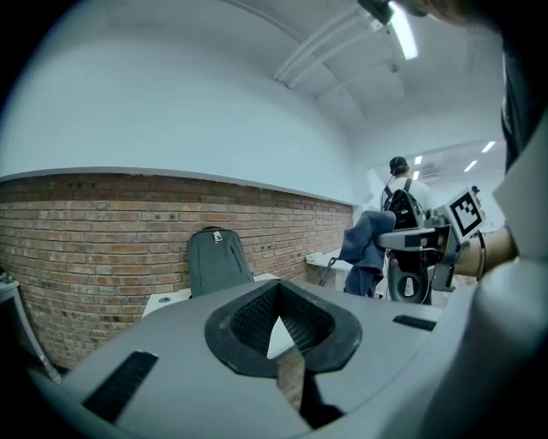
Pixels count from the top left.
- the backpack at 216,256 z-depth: 575 millimeters.
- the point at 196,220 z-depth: 695 millimeters.
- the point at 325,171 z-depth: 1329 millimeters.
